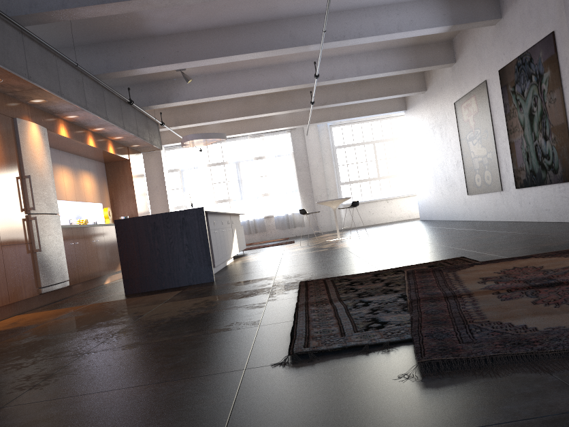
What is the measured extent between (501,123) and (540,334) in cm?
907

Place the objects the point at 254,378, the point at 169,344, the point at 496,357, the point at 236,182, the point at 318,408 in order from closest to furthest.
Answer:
the point at 318,408 < the point at 496,357 < the point at 254,378 < the point at 169,344 < the point at 236,182

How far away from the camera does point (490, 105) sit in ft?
36.7

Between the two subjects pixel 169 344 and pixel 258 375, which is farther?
pixel 169 344

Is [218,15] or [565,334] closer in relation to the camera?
[565,334]

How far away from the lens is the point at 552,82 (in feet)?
27.8

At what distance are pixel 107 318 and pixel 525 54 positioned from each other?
7.40 meters

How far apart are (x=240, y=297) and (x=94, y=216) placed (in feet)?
26.2

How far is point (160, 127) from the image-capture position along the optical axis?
15.9 meters

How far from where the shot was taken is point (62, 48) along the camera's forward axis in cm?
1013

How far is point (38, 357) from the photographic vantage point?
13.0ft

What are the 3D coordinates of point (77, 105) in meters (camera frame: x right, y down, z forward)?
(-2.99, -1.56, 8.88)

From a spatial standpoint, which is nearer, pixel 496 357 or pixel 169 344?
pixel 496 357

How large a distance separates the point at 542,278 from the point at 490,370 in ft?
6.36

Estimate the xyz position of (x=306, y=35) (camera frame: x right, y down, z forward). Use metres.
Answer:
(0.37, -2.96, 10.07)

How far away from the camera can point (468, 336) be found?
2586 mm

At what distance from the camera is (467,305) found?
3.29m

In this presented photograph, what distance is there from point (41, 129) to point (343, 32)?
4964 mm

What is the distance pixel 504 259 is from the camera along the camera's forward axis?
5.25 m

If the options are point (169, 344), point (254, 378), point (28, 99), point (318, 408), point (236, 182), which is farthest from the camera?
point (236, 182)

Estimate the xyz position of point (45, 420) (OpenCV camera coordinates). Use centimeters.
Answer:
(-94, 82, 244)

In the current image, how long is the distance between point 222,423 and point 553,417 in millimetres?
1050

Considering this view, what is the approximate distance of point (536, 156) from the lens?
940 cm
